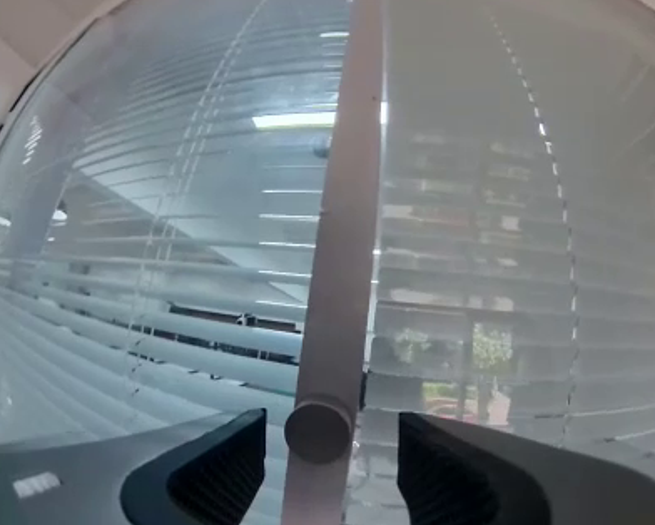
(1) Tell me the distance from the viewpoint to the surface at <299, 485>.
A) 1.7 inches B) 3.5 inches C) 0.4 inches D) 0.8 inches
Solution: B) 3.5 inches
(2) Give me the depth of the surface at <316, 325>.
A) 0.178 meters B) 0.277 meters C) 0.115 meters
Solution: C) 0.115 meters
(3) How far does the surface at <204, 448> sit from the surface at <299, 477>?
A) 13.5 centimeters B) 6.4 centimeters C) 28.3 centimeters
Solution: B) 6.4 centimeters
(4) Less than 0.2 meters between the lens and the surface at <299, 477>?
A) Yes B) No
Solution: A) Yes
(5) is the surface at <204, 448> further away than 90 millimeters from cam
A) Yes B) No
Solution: B) No
